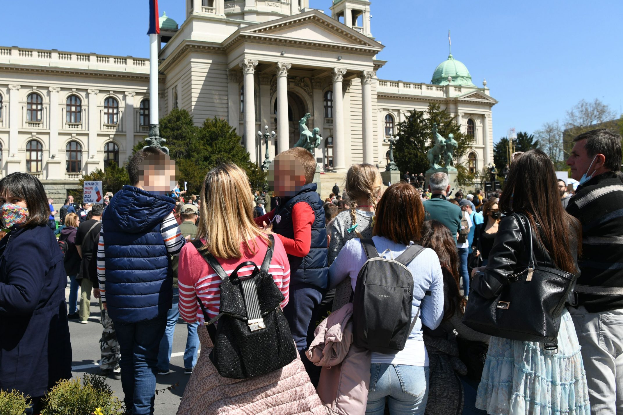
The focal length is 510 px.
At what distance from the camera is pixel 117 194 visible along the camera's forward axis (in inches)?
147

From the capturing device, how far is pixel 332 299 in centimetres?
416

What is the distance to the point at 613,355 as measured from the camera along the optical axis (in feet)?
11.0

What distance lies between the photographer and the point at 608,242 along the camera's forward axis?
336 cm

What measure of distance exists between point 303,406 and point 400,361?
2.05 ft

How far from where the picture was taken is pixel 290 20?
40.5 m

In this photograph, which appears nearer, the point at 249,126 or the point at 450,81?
the point at 249,126

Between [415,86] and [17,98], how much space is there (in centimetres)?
4228

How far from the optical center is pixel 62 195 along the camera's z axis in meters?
43.5

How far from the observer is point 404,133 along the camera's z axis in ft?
167

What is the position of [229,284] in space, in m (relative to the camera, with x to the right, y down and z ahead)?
(-0.43, 0.41, 2.68)

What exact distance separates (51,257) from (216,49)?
41238 millimetres

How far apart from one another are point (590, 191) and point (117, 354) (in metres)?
5.49

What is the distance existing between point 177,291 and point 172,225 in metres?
7.47

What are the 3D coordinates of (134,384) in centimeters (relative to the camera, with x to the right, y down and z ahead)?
(-128, 129, 367)

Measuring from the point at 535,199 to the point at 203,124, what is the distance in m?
38.3

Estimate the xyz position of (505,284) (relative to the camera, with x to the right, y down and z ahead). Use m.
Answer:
(1.10, 0.44, 2.91)

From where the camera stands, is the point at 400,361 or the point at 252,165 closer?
the point at 400,361

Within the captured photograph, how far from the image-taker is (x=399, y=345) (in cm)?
291

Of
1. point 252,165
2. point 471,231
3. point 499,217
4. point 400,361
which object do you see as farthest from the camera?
point 252,165

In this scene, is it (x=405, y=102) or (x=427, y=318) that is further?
(x=405, y=102)

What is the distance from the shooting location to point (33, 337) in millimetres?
3406

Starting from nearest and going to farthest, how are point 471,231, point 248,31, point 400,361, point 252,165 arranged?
point 400,361 < point 471,231 < point 252,165 < point 248,31
